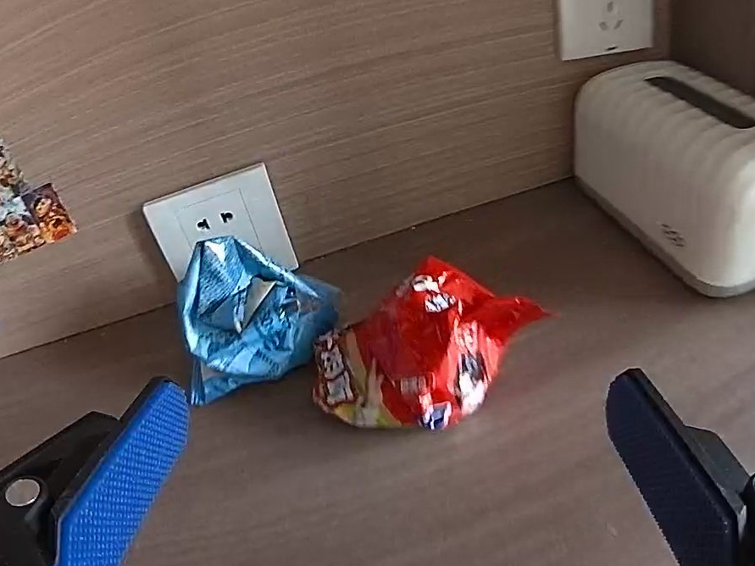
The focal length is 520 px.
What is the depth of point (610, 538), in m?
0.179
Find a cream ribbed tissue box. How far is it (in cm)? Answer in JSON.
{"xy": [696, 191], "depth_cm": 25.0}
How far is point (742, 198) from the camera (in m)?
0.226
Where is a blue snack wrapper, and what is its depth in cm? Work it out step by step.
Pixel: (251, 318)
Edges: (250, 244), (268, 381)
Apparent size = sqrt((268 - 250)^2 + (381 - 244)^2) = 138 px
Actual size: about 7.3 cm
Depth = focal length * actual size / apparent size = 520 * 7.3 / 138 = 27.5 cm
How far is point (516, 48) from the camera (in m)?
0.325
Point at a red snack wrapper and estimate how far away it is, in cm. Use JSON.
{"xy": [416, 352], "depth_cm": 22.4}
